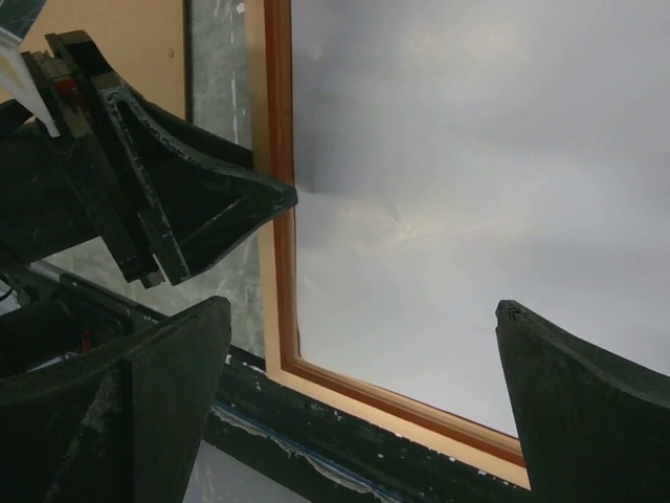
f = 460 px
> please estimate depth for the spot at <534, 67>
200 millimetres.
> Say how far the spot at <62, 211> is from the spot at <434, 55>.
186 millimetres.
> I'd like the distance from the camera to the spot at <330, 291>.
314 millimetres.
